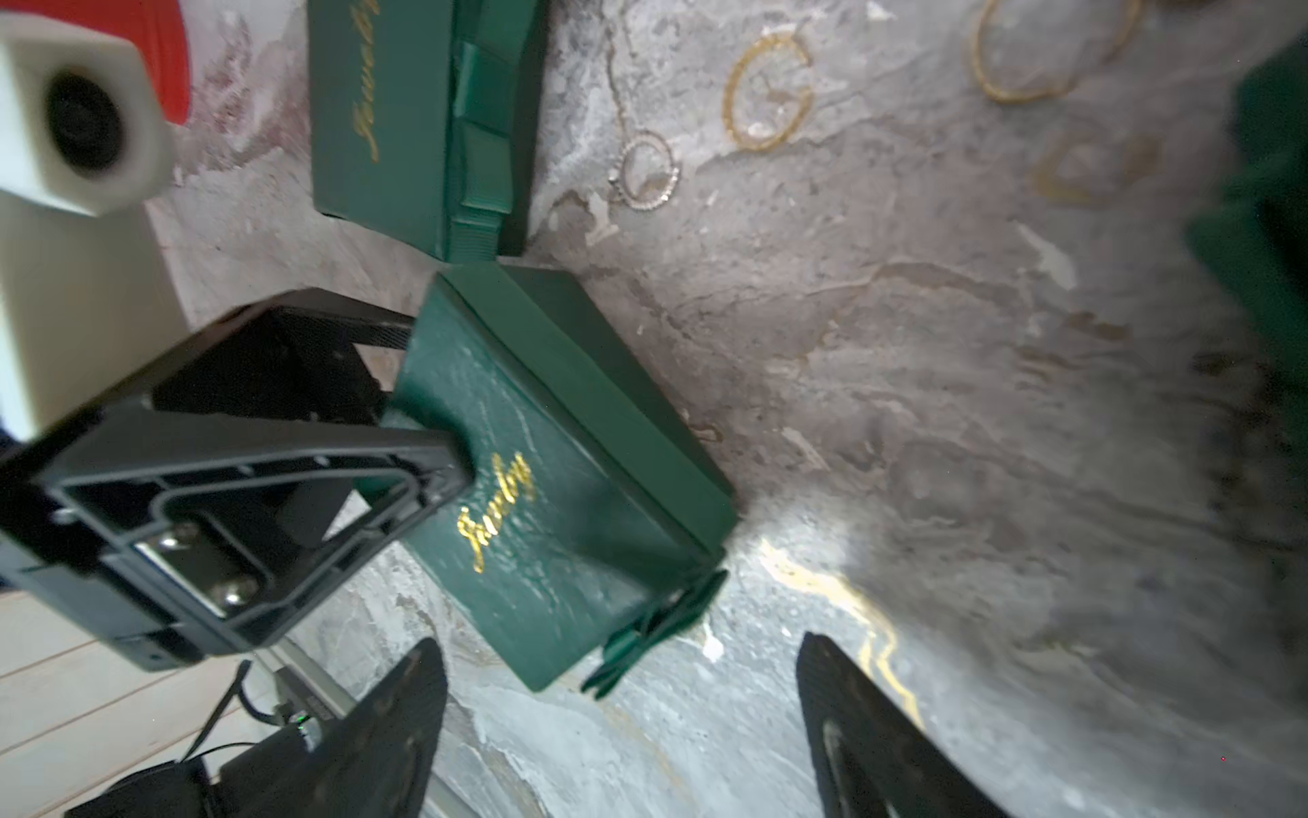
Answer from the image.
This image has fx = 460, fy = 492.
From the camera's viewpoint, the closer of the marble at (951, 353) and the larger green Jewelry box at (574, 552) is the marble.
